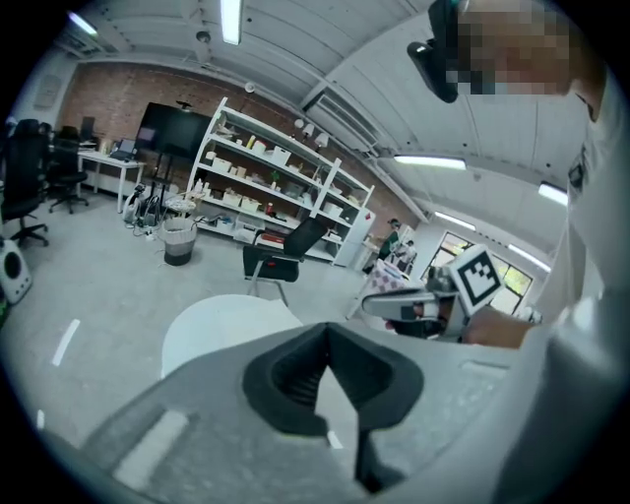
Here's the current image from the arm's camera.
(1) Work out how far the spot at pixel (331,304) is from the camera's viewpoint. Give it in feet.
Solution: Approximately 6.5 ft
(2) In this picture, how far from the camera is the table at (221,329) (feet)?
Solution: Approximately 1.1 ft
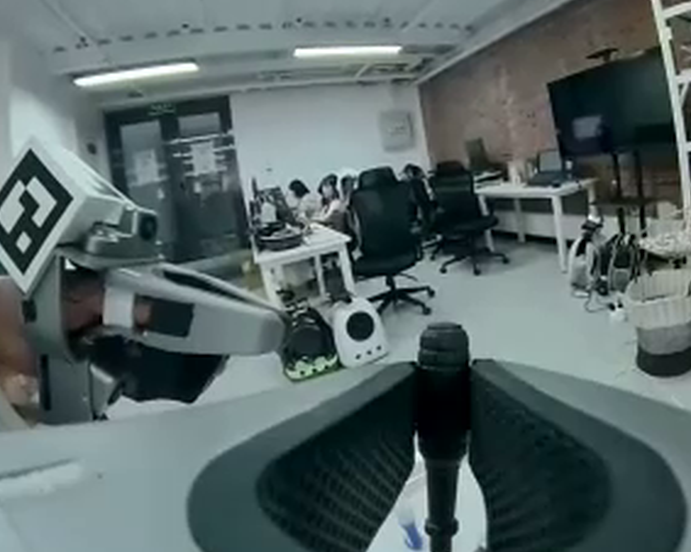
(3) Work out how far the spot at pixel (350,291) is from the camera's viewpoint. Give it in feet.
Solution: Approximately 8.0 ft
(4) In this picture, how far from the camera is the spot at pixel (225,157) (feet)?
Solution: Approximately 16.5 ft
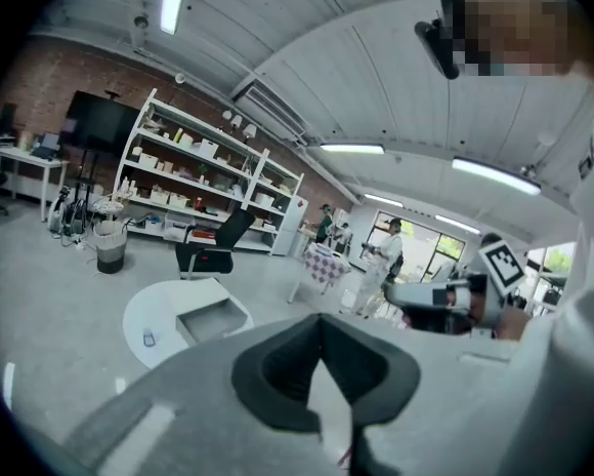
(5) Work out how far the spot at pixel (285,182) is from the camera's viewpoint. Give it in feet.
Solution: Approximately 12.1 ft
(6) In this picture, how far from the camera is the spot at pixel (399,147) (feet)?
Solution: Approximately 6.2 ft
